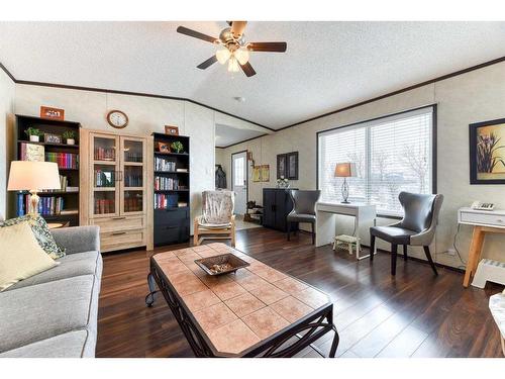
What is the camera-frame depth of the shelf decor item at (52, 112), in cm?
277.0
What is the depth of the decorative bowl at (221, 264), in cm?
149.9
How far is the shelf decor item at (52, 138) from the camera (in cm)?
276.4
